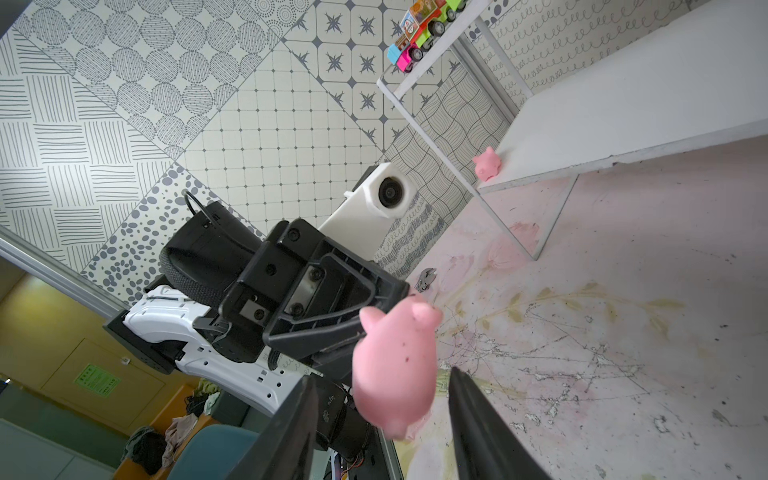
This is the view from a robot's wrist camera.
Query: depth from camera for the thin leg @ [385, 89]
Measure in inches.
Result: Approx. 13.6 in
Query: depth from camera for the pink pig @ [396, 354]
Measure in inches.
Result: Approx. 3.5 in
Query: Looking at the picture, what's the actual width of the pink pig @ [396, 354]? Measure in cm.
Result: Approx. 2.9 cm
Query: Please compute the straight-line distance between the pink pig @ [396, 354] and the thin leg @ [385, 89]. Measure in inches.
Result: Approx. 13.1 in
